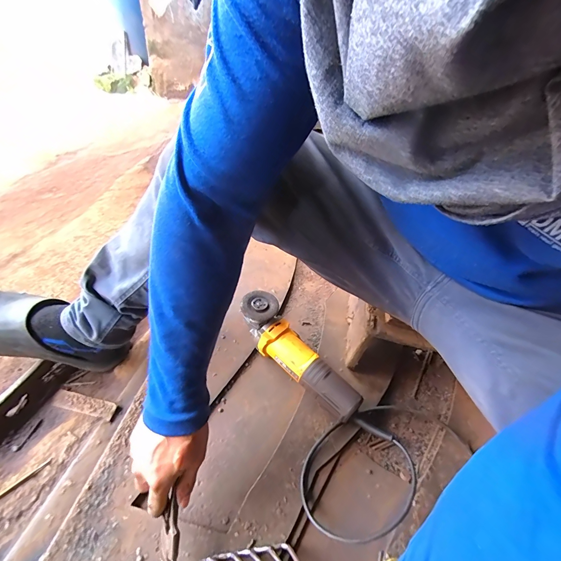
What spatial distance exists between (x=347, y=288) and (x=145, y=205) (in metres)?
0.32

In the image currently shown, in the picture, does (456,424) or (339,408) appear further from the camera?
(456,424)

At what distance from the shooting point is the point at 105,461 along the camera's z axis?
428 millimetres

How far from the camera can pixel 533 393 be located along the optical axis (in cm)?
27.6

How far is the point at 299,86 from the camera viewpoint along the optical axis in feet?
0.76

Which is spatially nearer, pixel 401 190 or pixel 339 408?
pixel 401 190

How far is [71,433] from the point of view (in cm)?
47.5

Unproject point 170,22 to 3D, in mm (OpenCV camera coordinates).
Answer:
(-684, -1595, 1880)

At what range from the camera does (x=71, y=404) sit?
504 mm

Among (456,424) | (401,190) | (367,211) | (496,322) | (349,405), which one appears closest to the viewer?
(401,190)

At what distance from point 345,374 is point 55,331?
50.7 centimetres

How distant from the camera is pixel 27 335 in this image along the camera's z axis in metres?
0.48

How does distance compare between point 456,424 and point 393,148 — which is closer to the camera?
point 393,148

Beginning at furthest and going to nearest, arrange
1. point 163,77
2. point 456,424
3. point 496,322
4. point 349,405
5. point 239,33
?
point 163,77 > point 456,424 > point 349,405 > point 496,322 > point 239,33

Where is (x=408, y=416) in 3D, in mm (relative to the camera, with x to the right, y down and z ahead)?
(241, 256, 571)

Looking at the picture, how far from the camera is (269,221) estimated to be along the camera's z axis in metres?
0.39

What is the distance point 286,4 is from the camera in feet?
0.64

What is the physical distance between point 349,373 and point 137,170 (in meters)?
0.99

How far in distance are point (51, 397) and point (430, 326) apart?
61.8 cm

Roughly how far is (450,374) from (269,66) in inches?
25.22

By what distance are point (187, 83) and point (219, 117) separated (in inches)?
95.29

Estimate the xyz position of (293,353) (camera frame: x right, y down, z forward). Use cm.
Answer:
(2.4, 13.0, 54.2)

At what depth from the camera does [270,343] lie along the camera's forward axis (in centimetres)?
55.7
